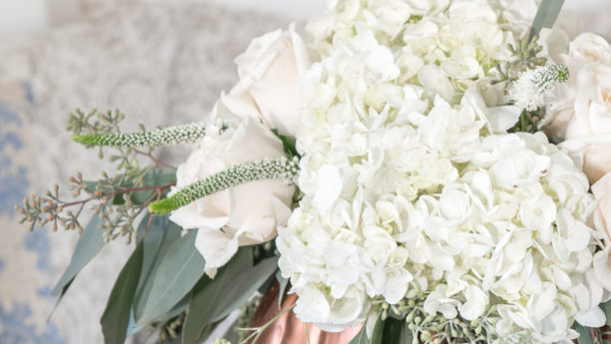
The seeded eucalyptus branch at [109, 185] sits 0.965 meters from the camera.
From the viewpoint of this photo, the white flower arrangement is 0.827 meters away.
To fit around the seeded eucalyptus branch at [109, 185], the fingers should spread 0.073 meters.
